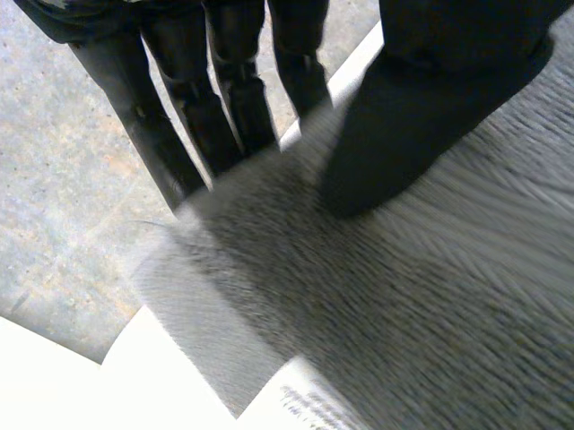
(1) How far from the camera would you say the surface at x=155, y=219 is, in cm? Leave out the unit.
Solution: 51.7
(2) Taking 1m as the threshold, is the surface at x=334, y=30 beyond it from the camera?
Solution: no
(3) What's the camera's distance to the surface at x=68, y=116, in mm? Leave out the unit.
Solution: 456
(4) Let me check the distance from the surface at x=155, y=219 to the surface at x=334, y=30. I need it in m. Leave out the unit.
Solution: 0.404
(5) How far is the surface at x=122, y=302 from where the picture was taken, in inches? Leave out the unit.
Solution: 20.6
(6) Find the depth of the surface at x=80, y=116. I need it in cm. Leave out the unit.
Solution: 46.0
